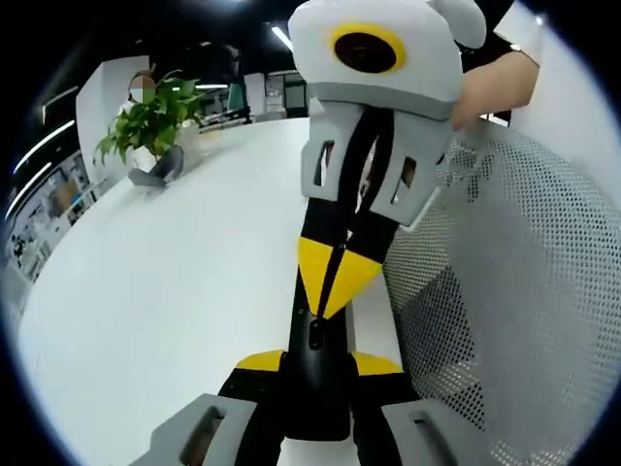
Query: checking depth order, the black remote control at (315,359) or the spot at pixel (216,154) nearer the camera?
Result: black remote control at (315,359)
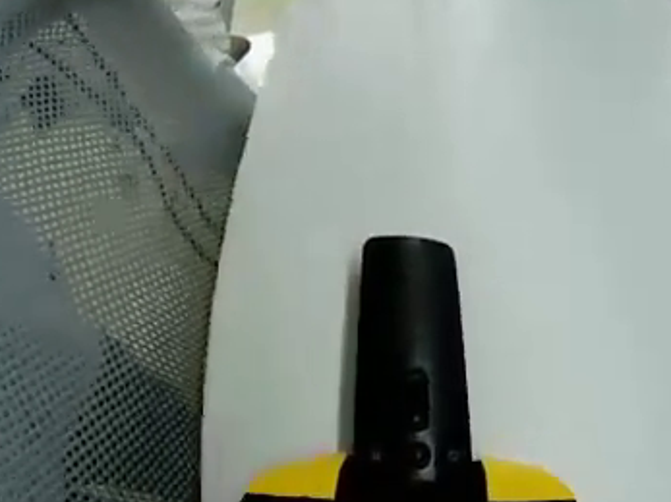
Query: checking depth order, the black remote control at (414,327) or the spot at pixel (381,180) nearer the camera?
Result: black remote control at (414,327)
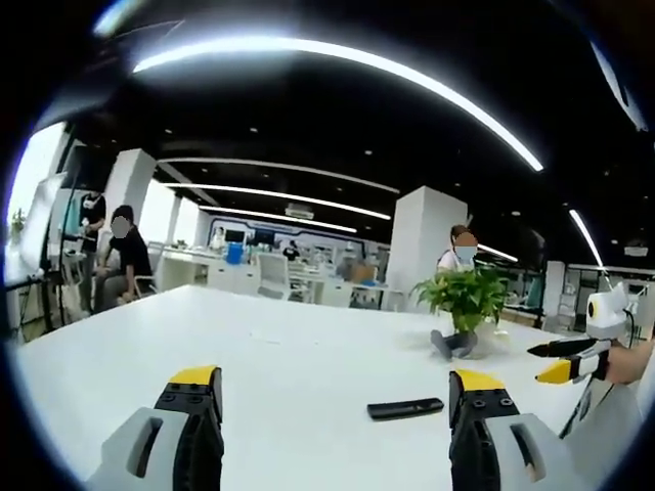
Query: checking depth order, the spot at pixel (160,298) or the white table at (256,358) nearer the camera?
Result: white table at (256,358)
